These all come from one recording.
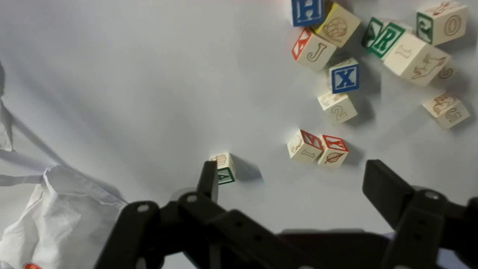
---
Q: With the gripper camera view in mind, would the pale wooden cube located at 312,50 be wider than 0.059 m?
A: no
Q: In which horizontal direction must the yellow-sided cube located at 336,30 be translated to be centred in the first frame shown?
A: left
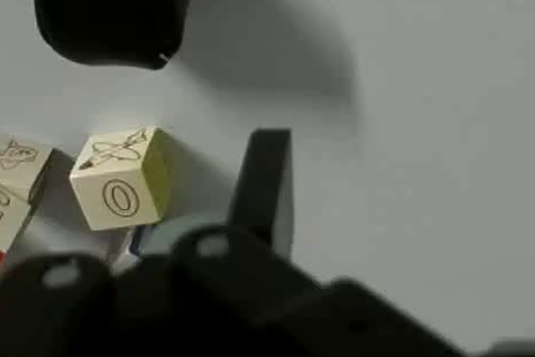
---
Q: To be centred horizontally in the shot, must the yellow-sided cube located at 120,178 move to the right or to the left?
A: right
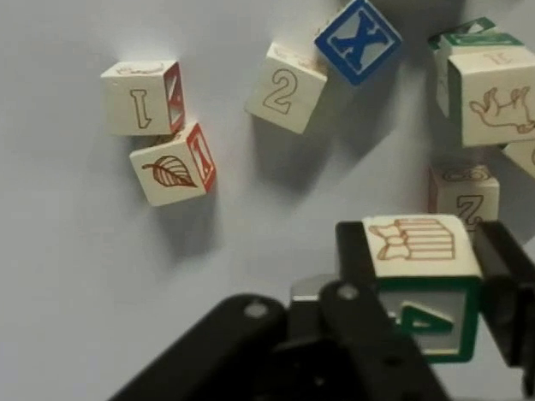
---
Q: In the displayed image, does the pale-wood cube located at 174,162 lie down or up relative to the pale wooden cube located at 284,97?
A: down
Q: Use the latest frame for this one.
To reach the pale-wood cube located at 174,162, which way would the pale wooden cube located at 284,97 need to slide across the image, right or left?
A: left
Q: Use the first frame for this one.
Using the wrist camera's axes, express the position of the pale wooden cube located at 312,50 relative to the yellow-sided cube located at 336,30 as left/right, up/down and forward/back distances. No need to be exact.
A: 0.02 m left / 0.02 m down / 0.01 m forward
